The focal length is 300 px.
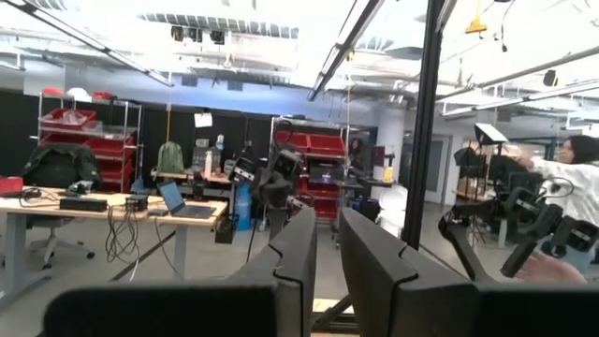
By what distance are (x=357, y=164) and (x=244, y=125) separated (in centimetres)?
187.3

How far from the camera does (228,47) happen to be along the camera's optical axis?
4.40 metres

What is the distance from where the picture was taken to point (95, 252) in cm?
317.7

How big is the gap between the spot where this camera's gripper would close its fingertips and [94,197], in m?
2.58

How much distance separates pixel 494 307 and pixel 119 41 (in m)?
5.30

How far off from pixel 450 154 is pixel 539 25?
7.226 ft

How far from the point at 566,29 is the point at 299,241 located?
4.52 m

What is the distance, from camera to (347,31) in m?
2.84

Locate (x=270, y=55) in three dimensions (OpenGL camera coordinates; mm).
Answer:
(-457, 1701, -4455)

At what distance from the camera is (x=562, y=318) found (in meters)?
0.04

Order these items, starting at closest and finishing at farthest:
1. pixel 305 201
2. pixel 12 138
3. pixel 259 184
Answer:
1. pixel 259 184
2. pixel 305 201
3. pixel 12 138

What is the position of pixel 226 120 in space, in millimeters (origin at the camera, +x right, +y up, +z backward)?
(-1179, 800, -4764)

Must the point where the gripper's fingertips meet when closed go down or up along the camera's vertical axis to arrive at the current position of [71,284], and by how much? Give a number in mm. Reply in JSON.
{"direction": "down", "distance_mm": 935}

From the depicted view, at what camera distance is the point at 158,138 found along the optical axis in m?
4.67

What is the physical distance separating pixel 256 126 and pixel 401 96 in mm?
2406

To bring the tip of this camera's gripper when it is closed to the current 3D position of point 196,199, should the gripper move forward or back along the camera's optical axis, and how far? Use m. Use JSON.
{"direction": "forward", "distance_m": 2.468}

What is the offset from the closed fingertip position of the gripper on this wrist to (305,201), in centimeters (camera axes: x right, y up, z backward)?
(-0.2, -4.5, -53.1)

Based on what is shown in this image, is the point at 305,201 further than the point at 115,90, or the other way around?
the point at 115,90

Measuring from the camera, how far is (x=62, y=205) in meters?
1.99

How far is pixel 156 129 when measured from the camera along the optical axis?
4.68m

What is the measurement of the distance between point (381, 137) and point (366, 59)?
123.1 cm

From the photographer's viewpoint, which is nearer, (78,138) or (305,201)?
(305,201)

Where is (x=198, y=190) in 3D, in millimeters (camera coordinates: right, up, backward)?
(-904, -170, -2654)

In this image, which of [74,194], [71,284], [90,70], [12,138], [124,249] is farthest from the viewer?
[90,70]

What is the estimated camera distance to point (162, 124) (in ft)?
15.42

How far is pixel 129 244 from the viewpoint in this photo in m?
3.41

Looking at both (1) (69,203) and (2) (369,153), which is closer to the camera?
(1) (69,203)
